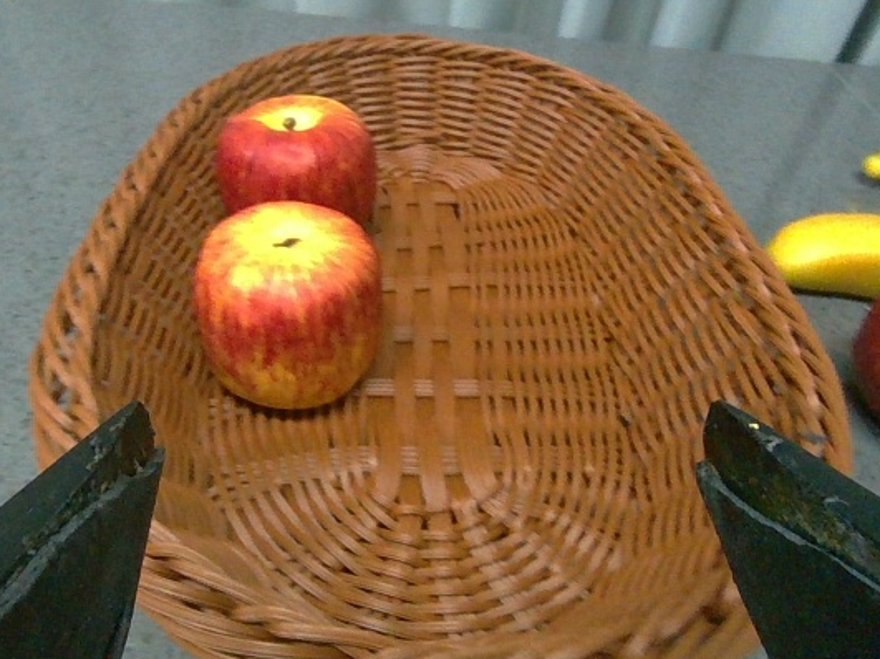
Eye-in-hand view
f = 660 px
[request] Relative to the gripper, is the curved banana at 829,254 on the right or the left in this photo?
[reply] right
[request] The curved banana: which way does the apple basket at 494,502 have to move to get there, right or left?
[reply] right
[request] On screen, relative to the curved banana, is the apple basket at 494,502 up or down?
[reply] down
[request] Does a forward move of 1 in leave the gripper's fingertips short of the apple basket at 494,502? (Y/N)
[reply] Y
